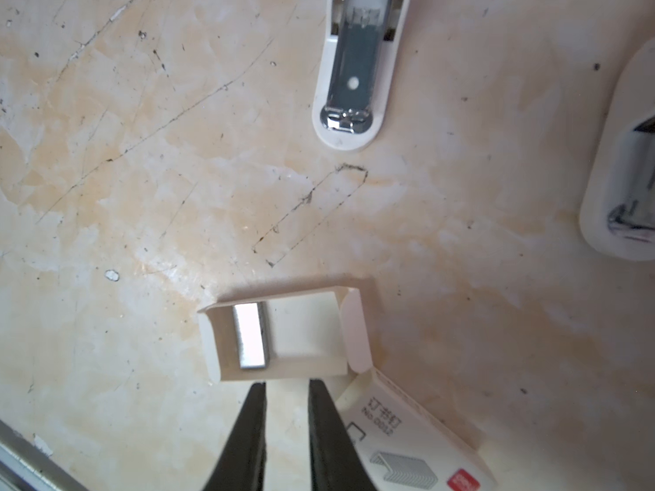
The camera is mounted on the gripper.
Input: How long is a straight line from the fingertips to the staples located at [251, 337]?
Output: 3.8 centimeters
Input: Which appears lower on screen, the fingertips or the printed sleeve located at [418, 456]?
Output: the printed sleeve located at [418, 456]
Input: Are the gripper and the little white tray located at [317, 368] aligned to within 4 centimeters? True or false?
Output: true
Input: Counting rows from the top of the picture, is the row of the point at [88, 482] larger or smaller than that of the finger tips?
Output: larger
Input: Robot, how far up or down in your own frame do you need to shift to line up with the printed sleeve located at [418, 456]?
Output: 2.9 centimeters down
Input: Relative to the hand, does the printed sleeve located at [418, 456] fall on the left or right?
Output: right
